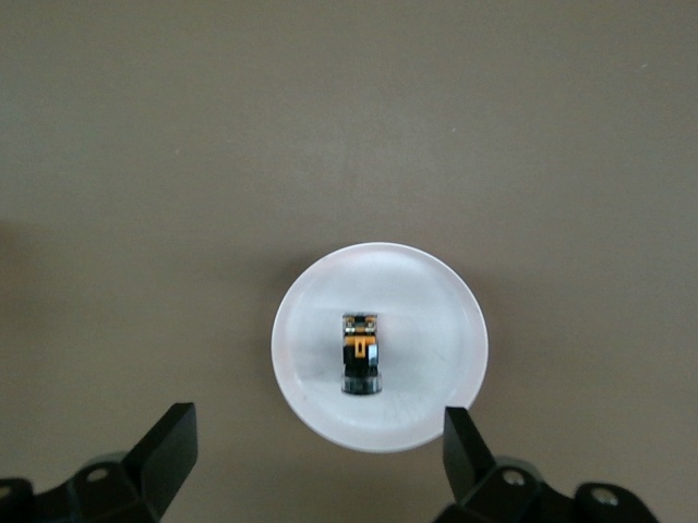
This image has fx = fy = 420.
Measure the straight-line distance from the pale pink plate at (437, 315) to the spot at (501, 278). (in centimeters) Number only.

6.4

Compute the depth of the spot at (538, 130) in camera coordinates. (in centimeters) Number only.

35.1

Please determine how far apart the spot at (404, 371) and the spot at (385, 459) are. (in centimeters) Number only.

9.0

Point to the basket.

not in this picture

